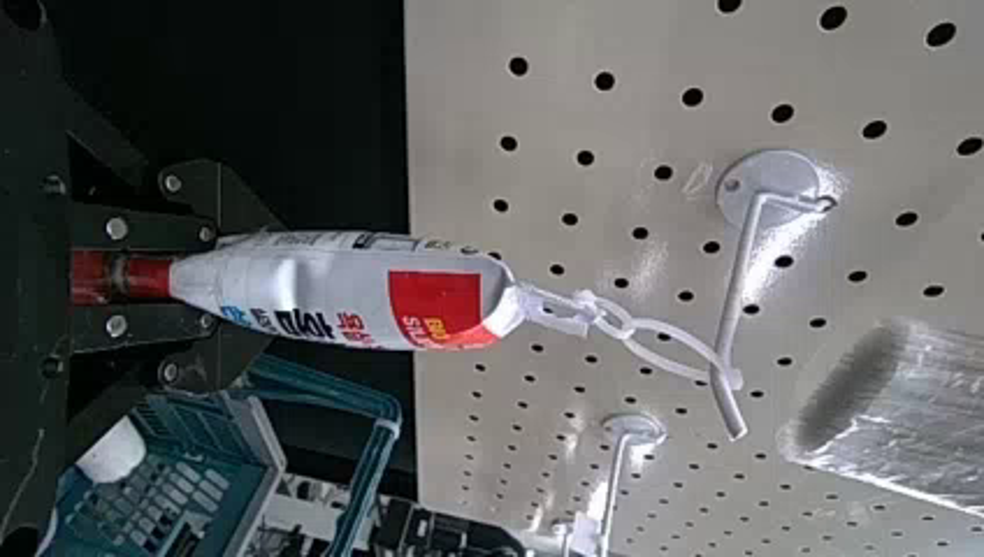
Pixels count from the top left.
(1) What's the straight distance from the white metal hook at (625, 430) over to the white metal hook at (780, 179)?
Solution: 0.180 m
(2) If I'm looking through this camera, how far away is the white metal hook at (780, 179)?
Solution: 0.175 m
